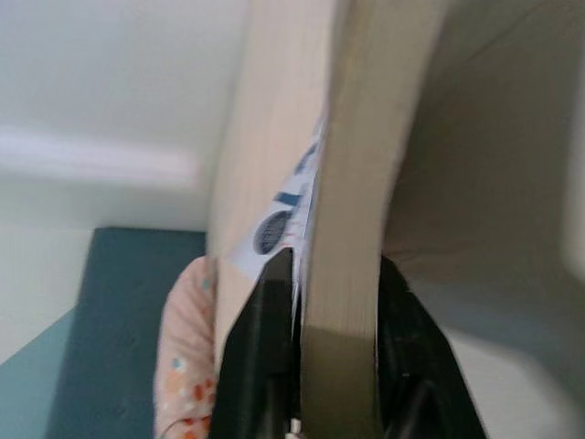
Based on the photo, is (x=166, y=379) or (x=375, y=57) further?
(x=166, y=379)

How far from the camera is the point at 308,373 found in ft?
0.220

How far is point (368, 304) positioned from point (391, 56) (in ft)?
0.145

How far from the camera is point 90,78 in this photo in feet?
2.826

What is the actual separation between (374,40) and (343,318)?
0.163ft

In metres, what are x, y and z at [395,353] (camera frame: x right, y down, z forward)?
(0.018, 0.024, 0.066)

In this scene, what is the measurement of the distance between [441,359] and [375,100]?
0.047 meters

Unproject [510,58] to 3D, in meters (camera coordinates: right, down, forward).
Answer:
(0.054, -0.039, 0.091)

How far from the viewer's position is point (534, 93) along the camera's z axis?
8.7 cm

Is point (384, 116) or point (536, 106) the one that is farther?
point (536, 106)

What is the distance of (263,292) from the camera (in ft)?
0.255

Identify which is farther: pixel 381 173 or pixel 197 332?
pixel 197 332

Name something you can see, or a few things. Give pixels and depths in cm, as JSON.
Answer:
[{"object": "pages", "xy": [343, 228], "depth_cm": 6.7}]

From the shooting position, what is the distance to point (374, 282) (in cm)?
6.8

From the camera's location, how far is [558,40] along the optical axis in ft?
0.279

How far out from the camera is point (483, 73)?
0.308 ft

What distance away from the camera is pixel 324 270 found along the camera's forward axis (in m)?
0.068
